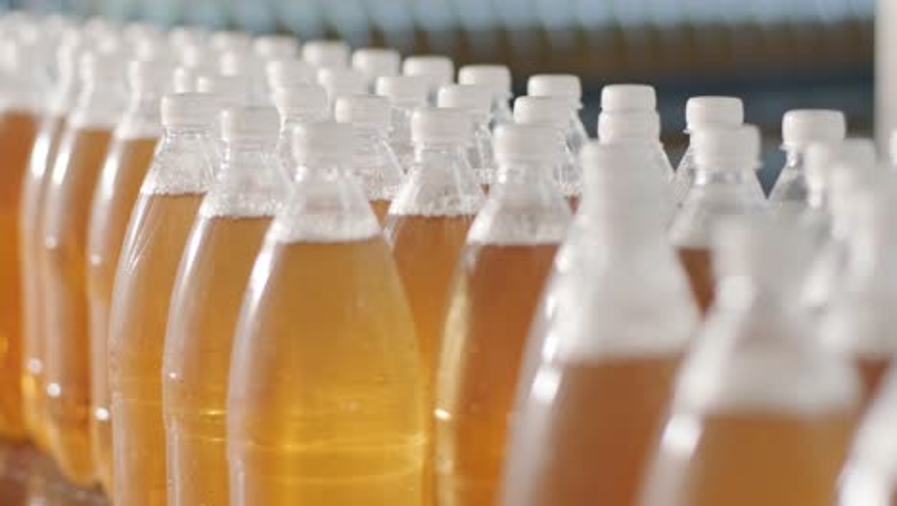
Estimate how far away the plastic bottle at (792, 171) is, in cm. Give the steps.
Edge pixels: (814, 109), (797, 208)
Actual size ≈ 5.1 cm
Size in pixels = √((814 − 797)² + (208 − 109)²) = 100 px
Focal length ≈ 2670 px
Depth = focal length × actual size ÷ size in pixels = 2670 × 5.1 ÷ 100 = 136.2 cm
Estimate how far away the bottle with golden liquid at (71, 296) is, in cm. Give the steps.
Edge pixels: (96, 54), (60, 471)
Actual size ≈ 30.8 cm
Size in pixels = √((96 − 60)² + (471 − 54)²) = 419 px
Depth = focal length × actual size ÷ size in pixels = 2670 × 30.8 ÷ 419 = 196.3 cm
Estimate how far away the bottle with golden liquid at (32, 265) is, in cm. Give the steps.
Edge pixels: (74, 31), (32, 441)
Actual size ≈ 32.2 cm
Size in pixels = √((74 − 32)² + (441 − 31)²) = 412 px
Depth = focal length × actual size ÷ size in pixels = 2670 × 32.2 ÷ 412 = 208.7 cm
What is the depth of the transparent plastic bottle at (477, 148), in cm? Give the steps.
Edge pixels: (440, 88), (492, 183)
Actual size ≈ 6.3 cm
Size in pixels = √((492 − 440)² + (183 − 88)²) = 108 px
Depth = focal length × actual size ÷ size in pixels = 2670 × 6.3 ÷ 108 = 155.8 cm
